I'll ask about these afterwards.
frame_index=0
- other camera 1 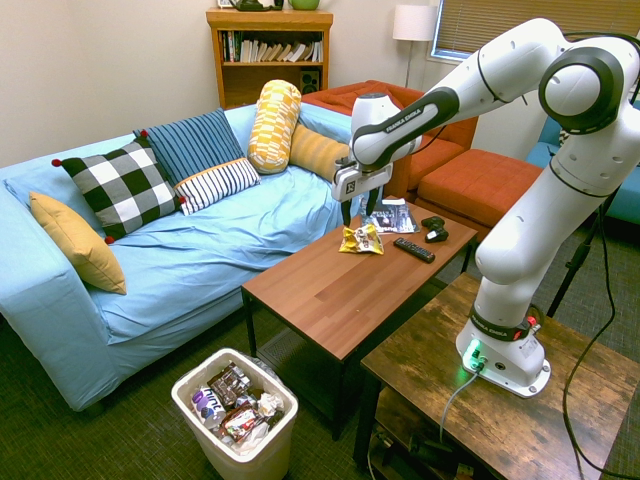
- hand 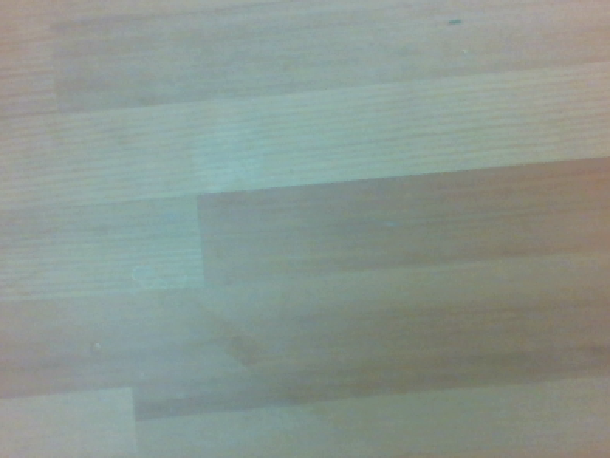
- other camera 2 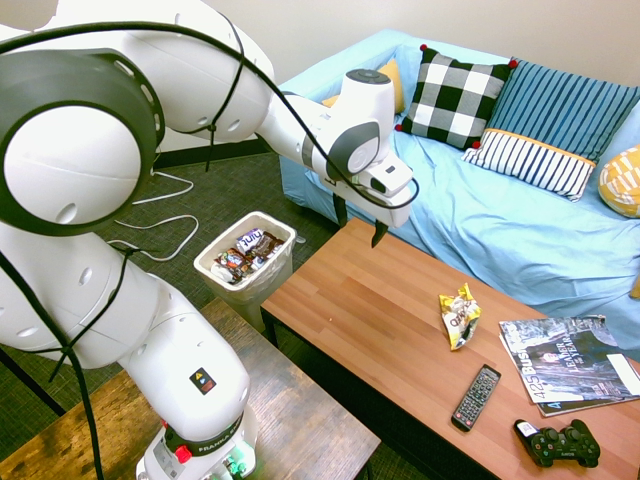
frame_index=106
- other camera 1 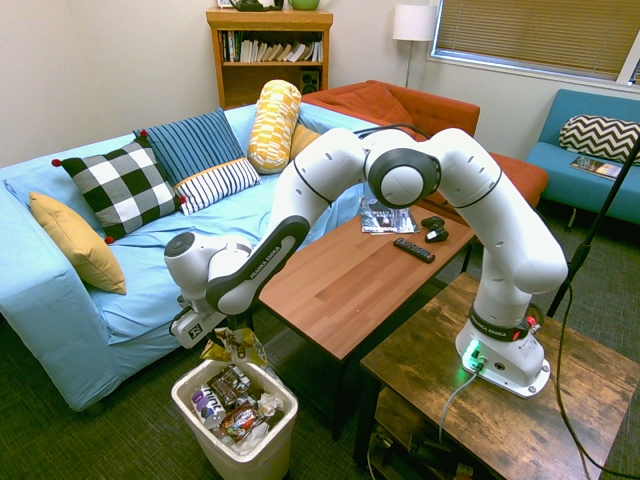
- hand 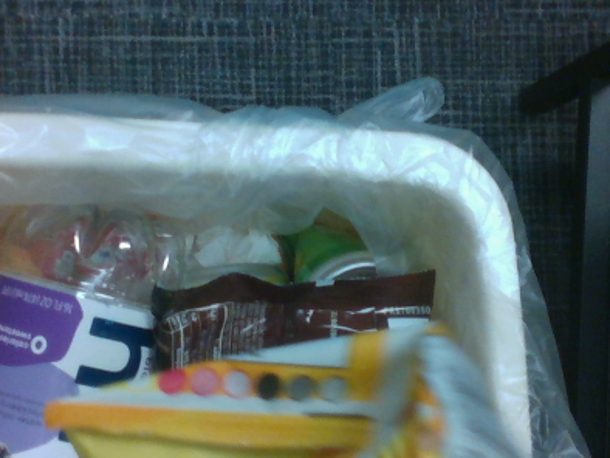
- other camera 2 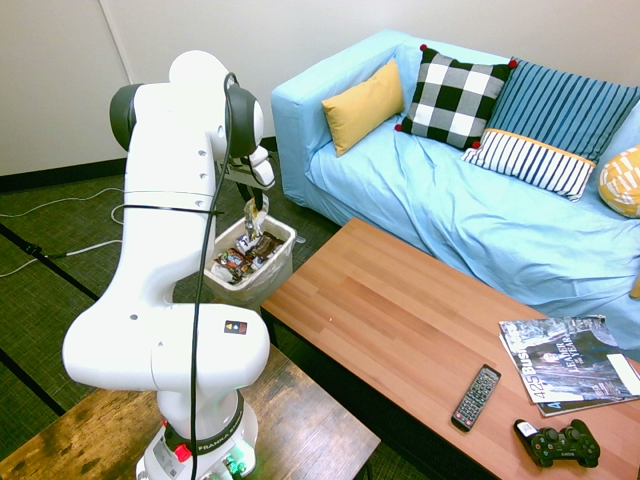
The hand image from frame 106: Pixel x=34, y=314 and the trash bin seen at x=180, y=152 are 72 mm apart.
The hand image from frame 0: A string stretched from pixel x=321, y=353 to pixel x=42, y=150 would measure 133 mm.
